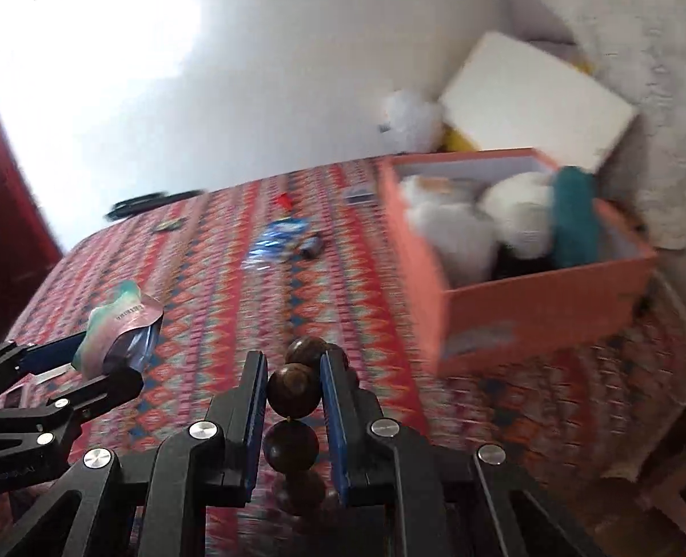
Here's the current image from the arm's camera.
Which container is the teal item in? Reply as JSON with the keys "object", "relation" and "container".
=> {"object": "teal item", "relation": "in", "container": "open salmon-pink box"}
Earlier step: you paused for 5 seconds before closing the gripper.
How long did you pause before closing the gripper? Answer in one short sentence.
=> You paused for 5 seconds before closing the gripper.
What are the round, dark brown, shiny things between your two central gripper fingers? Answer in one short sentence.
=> They are a string of large dark brown beads.
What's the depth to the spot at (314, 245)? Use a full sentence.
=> Relative to the camera, the spot at (314, 245) sits at a depth of 0.628 meters.
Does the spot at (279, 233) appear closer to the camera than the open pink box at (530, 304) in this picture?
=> No.
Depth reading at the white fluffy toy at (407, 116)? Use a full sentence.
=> Looking through the camera, the white fluffy toy at (407, 116) is about 0.867 meters away.
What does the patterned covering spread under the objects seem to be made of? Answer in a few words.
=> Woven fabric
